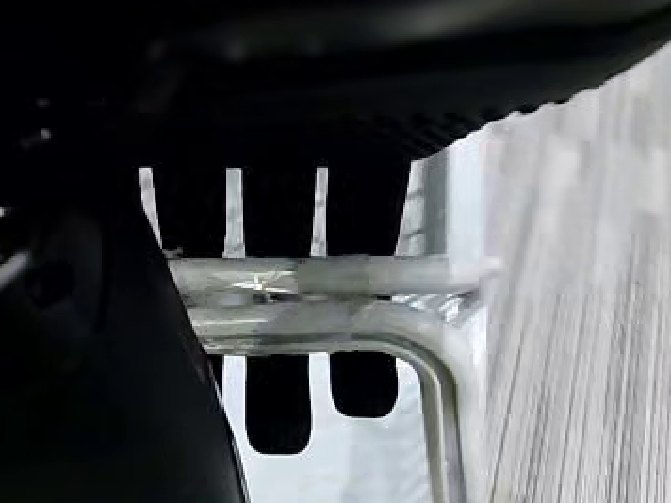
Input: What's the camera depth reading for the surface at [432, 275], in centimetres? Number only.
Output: 11.0
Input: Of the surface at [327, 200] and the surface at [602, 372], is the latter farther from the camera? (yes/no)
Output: Yes
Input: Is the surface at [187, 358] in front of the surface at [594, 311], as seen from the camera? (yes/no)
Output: Yes
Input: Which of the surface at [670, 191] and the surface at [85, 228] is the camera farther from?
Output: surface at [670, 191]
